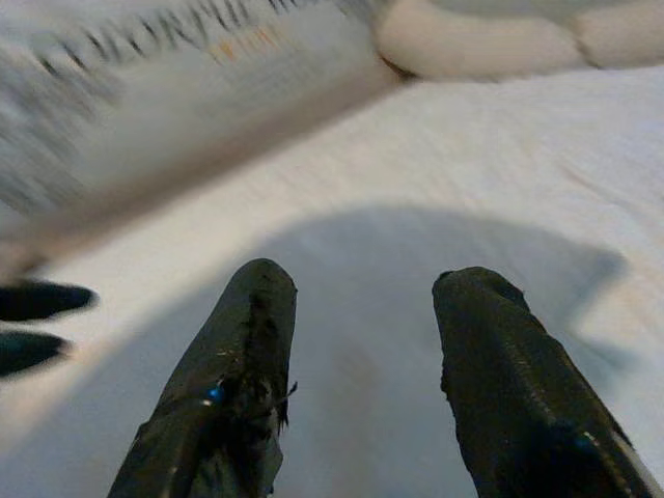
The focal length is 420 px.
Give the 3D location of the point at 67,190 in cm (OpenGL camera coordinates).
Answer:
(-43.7, 8.9, -68.6)

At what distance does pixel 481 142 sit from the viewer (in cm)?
68.3

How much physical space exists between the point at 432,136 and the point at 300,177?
0.821 ft

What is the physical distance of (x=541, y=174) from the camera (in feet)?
1.810

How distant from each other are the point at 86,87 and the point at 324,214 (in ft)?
1.481

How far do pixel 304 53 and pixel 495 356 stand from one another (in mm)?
958

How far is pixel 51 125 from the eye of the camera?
658mm

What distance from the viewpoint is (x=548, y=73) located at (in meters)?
0.886

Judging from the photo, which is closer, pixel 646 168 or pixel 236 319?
pixel 236 319

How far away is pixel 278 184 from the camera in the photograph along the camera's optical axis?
2.442 ft

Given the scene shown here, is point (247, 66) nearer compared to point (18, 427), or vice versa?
point (18, 427)

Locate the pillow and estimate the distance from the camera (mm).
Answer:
[228,88], 825 mm

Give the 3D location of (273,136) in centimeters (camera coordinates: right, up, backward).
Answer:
(-12.7, 22.8, -88.8)

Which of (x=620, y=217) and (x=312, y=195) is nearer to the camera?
(x=620, y=217)

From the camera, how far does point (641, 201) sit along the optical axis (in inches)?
17.66

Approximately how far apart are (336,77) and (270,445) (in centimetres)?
99.1

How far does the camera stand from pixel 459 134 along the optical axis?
29.02 inches

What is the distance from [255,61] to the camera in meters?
0.854
